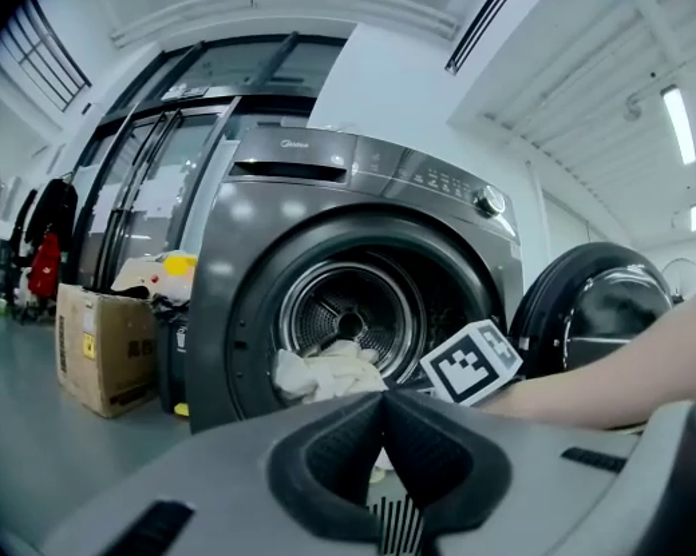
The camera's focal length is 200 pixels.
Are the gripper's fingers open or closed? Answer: The gripper looks closed, with its two dark fingertips meeting.
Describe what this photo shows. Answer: A gripper faces a dark grey front-loading washing machine with its door open and pale cloth at the drum opening. A person's arm reaches in from the right, near a cube with black-and-white markers. Behind are a brown cardboard box, glass doors with dark frames, and some hanging items in a white-walled room.
From the camera's viewpoint, is point column 204, row 198 closer in than point column 420, row 336? Answer: No
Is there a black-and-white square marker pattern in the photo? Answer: Yes, there is one on the white cube near the person's arm.
How far away does the dark grey front-loading washing machine at column 260, row 219 sit from the point where this was shot? Answer: Along the camera's viewing axis, the dark grey front-loading washing machine at column 260, row 219 is 0.279 m out.
